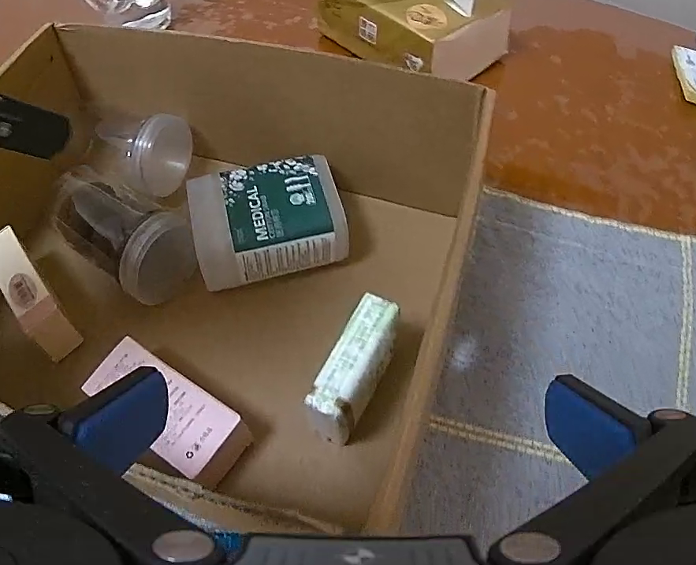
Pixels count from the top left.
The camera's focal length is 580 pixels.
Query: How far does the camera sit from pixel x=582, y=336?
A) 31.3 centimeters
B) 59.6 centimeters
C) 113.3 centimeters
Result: A)
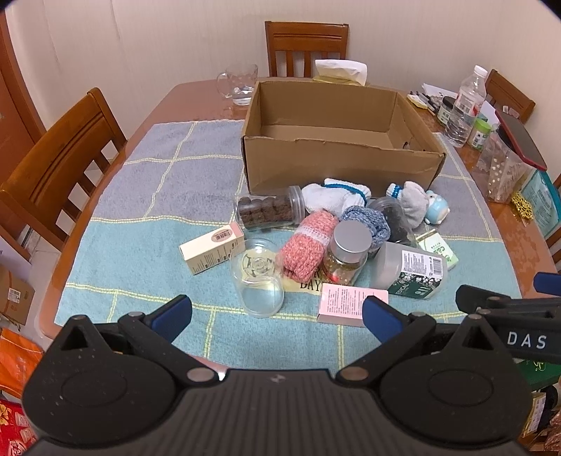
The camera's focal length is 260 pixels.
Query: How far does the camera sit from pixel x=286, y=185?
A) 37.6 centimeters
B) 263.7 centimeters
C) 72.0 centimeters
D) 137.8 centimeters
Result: A)
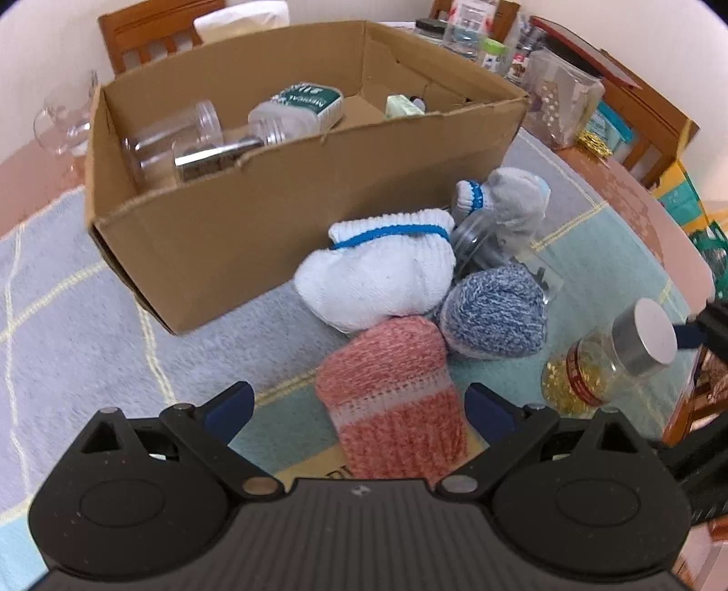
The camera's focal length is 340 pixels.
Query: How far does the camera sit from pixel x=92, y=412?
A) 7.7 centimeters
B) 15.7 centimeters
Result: B)
